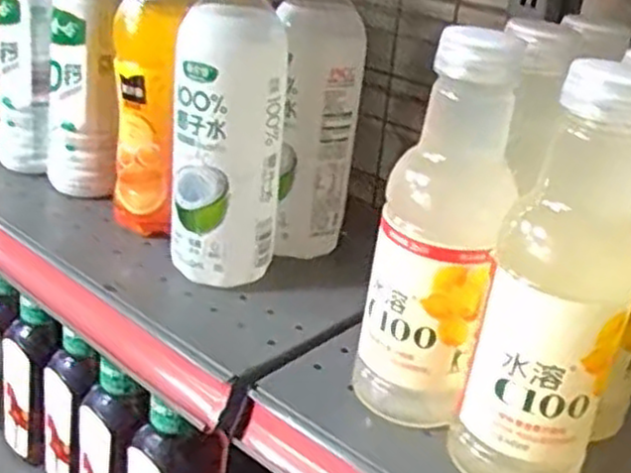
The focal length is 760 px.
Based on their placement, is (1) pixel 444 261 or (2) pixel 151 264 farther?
(2) pixel 151 264

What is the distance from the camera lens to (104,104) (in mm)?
580

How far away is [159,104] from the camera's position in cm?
52.4

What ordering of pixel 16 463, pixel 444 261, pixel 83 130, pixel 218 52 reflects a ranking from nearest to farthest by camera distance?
pixel 444 261
pixel 218 52
pixel 83 130
pixel 16 463

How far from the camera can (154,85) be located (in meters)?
0.517

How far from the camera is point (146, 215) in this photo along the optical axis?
0.561 meters

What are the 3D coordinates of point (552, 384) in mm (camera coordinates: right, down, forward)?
(102, 64, 333)

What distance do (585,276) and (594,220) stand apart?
0.024m

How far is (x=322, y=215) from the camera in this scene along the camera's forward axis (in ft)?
1.789

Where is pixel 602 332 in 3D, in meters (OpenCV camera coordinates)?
(0.122, 0.041, 0.325)

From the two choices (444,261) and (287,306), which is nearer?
(444,261)

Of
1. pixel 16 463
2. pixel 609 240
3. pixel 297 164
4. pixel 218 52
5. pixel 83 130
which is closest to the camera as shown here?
pixel 609 240

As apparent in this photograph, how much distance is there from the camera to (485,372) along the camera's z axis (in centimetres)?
34.9

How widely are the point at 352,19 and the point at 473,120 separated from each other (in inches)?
7.45

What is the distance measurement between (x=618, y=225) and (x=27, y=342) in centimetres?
55.8

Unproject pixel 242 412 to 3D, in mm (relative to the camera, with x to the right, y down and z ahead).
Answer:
(-40, 95, 418)

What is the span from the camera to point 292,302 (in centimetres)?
49.1

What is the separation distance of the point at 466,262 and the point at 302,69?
0.202 metres

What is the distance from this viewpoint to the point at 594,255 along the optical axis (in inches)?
12.66

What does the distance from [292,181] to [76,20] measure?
0.680 ft

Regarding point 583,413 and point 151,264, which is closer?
point 583,413

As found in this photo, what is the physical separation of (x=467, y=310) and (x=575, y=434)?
0.073 metres

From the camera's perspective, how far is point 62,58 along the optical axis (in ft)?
1.892
